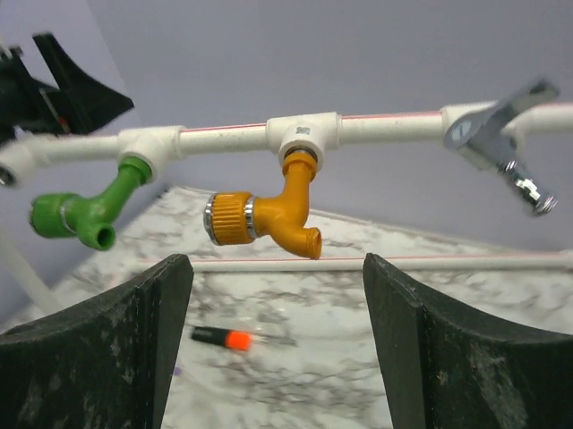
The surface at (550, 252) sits 25.3 inches from the camera.
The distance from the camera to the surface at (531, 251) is 25.9 inches.
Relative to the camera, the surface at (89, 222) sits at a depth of 10.0 inches.
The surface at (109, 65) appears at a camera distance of 32.7 inches.
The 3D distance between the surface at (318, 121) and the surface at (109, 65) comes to 29.8 inches.
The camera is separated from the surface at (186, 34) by 27.8 inches.
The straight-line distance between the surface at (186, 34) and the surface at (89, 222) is 23.3 inches.
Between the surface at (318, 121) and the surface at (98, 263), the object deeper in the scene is the surface at (98, 263).
